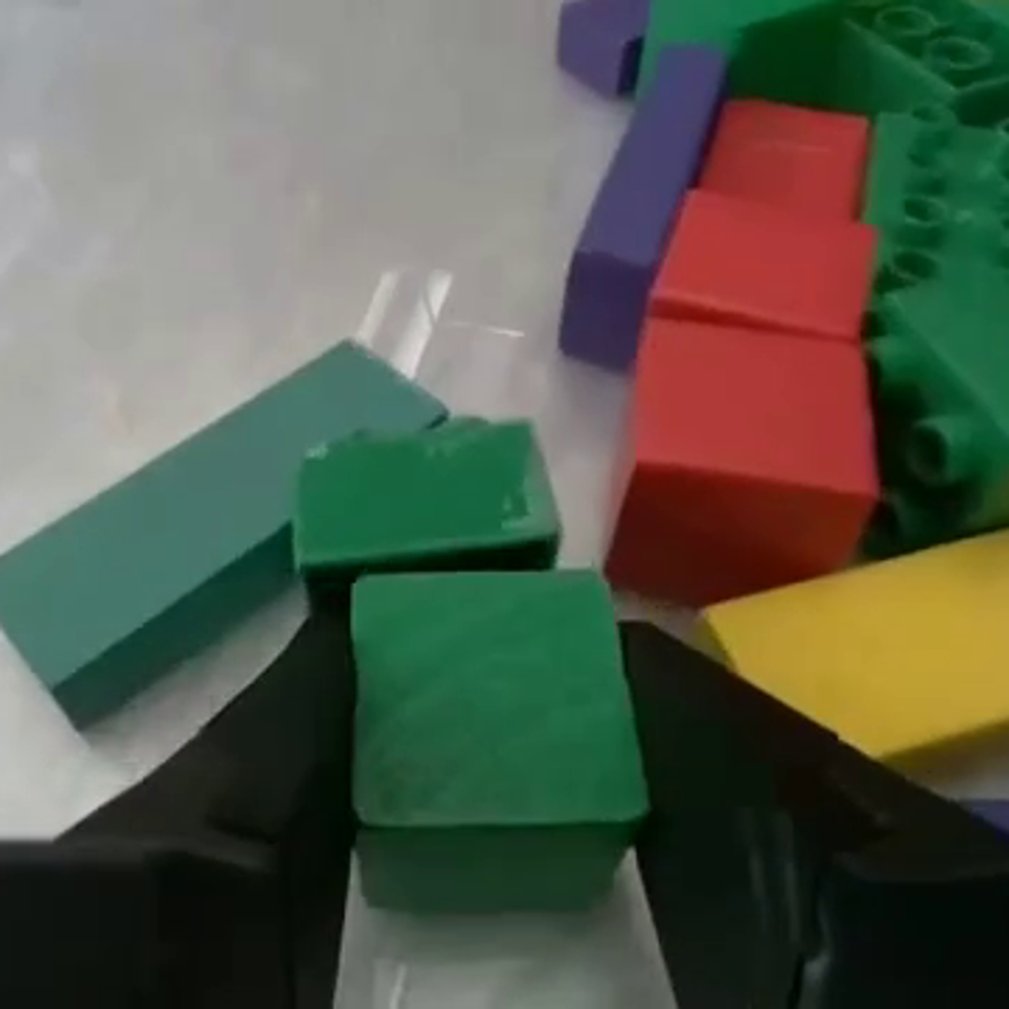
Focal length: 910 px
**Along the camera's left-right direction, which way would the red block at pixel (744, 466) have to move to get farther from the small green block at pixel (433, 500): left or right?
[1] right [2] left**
1

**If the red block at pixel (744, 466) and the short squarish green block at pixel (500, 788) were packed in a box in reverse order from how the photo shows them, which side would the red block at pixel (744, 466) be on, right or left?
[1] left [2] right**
1

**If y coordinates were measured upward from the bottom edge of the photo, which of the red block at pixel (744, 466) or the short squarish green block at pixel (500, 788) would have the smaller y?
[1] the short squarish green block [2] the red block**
1

